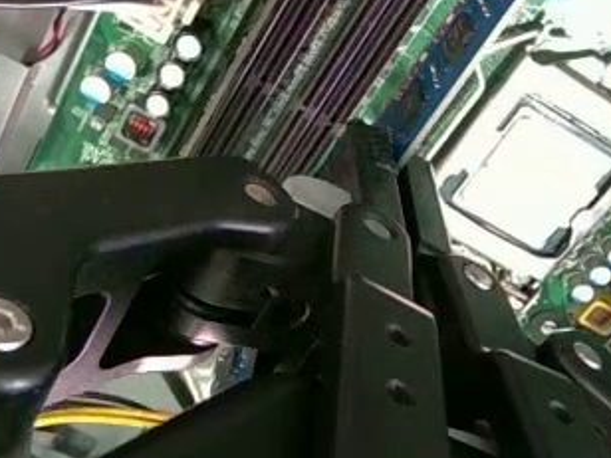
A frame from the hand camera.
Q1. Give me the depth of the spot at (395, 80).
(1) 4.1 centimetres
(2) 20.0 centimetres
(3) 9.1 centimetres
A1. 2

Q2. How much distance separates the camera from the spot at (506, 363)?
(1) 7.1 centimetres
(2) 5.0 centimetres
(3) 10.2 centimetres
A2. 3

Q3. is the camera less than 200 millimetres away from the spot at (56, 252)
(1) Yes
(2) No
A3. 1

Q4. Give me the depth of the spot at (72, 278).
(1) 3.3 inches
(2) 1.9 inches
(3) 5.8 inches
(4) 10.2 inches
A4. 1

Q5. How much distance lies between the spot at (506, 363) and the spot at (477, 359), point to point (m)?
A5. 0.007 metres

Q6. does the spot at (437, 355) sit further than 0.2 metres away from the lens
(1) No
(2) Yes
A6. 1

